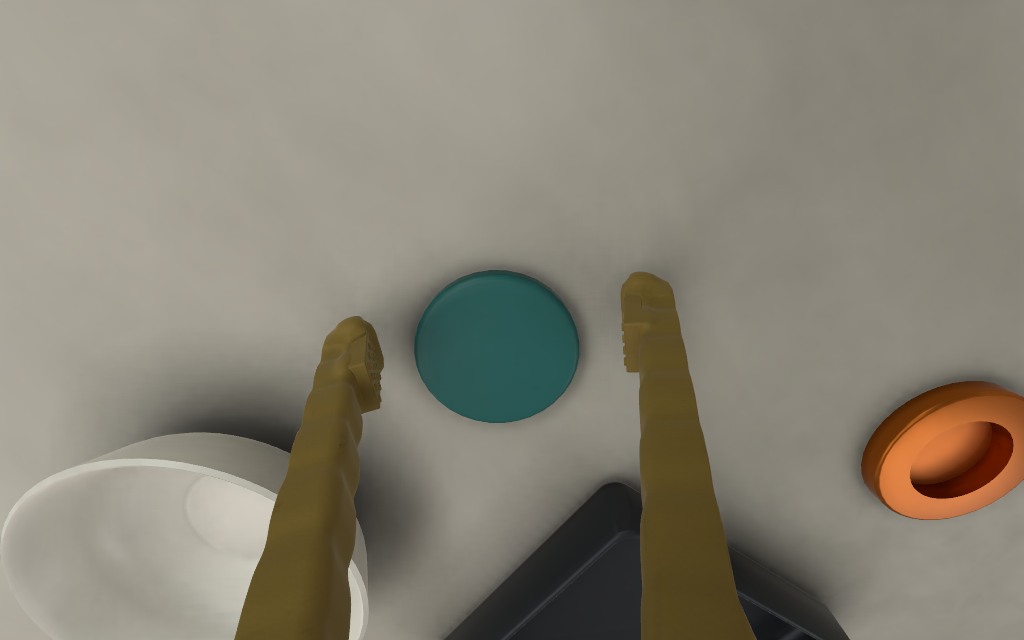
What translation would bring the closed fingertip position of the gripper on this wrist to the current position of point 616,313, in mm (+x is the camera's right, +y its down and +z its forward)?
(52, -4, 16)

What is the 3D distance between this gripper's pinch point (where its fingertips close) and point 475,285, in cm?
1.8

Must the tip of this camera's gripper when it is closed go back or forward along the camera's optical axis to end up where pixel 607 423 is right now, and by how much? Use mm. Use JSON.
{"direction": "forward", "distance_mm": 39}

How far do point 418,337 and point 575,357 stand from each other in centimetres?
6.9

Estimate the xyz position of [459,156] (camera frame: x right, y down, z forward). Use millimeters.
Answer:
(-20, -63, 164)

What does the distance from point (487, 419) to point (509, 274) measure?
7.1 cm

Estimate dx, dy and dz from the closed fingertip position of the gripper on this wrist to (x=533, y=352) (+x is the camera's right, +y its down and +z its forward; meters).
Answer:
(0.015, 0.013, 0.014)

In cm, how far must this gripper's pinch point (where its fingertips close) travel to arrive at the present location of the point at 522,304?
1.3

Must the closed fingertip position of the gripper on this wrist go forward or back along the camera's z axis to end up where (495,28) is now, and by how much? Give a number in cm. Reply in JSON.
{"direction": "back", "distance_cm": 2.5}

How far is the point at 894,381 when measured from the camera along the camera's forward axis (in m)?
0.205

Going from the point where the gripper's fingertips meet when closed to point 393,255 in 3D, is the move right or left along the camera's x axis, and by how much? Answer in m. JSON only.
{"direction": "left", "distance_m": 0.044}

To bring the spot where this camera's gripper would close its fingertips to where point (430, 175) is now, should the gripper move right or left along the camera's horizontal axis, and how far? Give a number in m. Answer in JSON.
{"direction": "left", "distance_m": 0.027}

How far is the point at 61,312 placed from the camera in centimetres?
18.7

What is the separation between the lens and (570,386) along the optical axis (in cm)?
20.4

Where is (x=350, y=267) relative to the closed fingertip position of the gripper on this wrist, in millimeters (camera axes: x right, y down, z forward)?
(-63, -23, 7)

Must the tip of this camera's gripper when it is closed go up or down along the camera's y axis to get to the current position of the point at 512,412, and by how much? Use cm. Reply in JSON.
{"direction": "down", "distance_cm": 4.2}

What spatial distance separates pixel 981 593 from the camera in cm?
26.3

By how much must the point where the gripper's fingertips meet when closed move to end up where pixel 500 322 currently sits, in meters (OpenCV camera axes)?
(0.000, 0.000, 0.009)

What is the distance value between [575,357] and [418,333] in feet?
0.228

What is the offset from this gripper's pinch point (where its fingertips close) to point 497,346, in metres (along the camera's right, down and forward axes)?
(-0.001, 0.011, 0.013)
